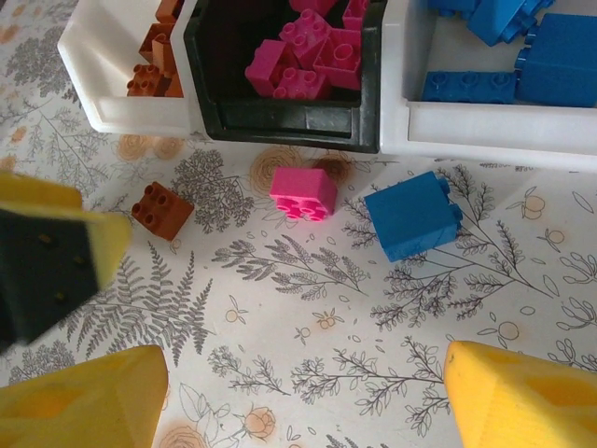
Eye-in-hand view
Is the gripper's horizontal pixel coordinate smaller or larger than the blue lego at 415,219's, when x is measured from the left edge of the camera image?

smaller

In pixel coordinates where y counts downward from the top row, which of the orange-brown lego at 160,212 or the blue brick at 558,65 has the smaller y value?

the blue brick

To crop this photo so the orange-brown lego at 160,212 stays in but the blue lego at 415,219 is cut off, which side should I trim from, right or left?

right

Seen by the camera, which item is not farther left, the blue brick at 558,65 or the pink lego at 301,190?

the blue brick

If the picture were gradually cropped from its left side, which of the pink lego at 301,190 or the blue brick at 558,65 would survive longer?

the blue brick

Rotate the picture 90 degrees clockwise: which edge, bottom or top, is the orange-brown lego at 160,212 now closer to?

top

